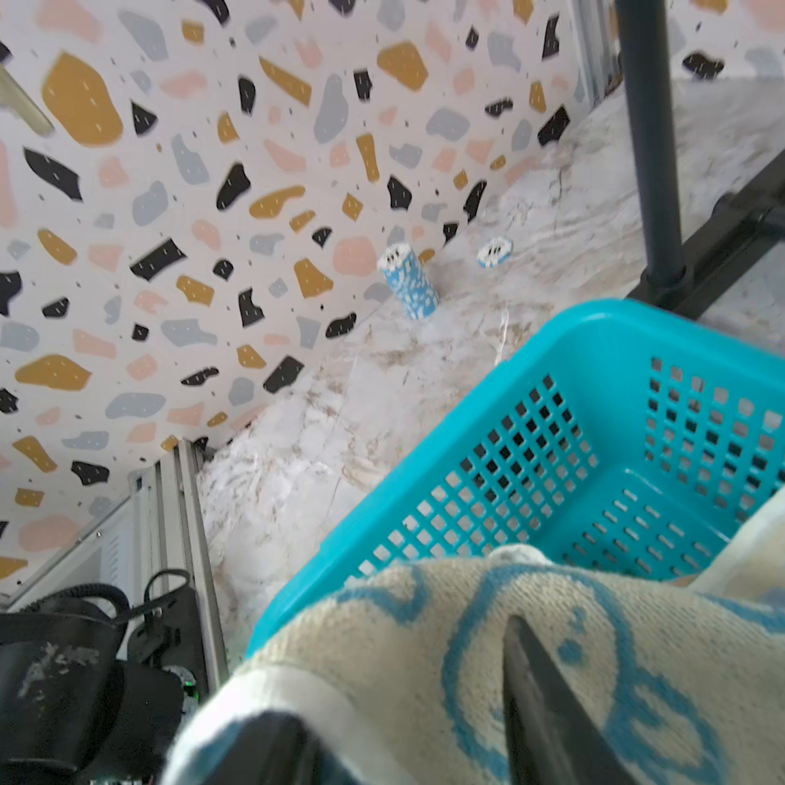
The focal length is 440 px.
Question: Along the gripper's forward direction, how far do the fingertips have left to the teal basket at (623,443)? (Unit: mm) Reply in plain English.
Answer: Looks like 166 millimeters.

Question: Does the teal basket at (623,443) lie on the left-hand or right-hand side of the gripper? Reply in plain English.
Answer: That's right.

